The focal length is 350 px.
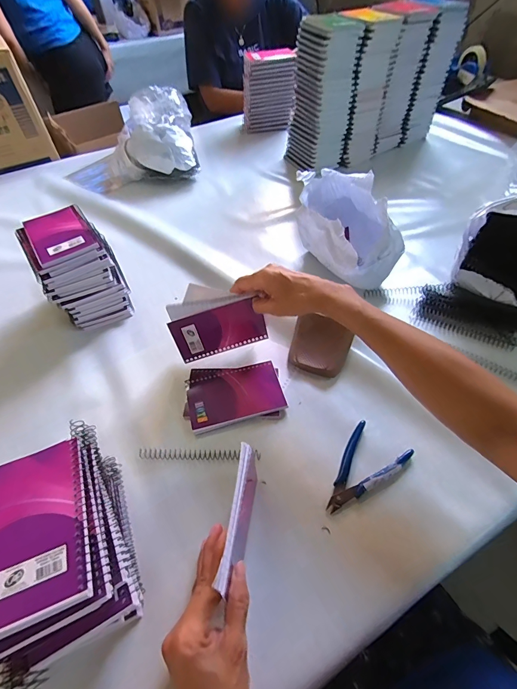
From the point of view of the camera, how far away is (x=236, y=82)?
131.8cm

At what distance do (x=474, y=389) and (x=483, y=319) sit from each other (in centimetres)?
29.3

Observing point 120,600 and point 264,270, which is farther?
point 264,270

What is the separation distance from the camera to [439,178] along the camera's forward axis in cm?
90.7

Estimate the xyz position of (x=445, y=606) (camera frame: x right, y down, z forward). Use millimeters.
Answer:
(247, 346, 460)

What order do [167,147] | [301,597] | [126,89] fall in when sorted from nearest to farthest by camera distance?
[301,597] < [167,147] < [126,89]

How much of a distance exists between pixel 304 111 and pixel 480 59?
0.816m

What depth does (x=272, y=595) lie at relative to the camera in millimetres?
341

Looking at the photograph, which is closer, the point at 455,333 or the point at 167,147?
the point at 455,333

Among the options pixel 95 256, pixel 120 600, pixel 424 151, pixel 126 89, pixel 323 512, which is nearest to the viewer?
pixel 120 600

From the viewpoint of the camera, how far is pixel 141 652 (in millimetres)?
316

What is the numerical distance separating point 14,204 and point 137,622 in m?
0.948

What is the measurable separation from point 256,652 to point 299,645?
4.0 cm

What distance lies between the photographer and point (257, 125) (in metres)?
1.091

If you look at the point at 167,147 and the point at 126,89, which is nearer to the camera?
the point at 167,147

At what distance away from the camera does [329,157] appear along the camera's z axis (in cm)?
89.3

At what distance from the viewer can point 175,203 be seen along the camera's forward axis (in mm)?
856

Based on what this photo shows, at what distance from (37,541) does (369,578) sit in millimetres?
306

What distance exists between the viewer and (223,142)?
106.3 cm

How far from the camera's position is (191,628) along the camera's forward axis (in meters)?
0.272

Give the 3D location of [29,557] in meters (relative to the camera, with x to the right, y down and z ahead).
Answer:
(-0.177, 0.164, 0.268)

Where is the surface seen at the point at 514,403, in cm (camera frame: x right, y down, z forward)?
(23.2, 5.3, 31.4)

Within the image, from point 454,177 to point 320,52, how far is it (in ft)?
1.456
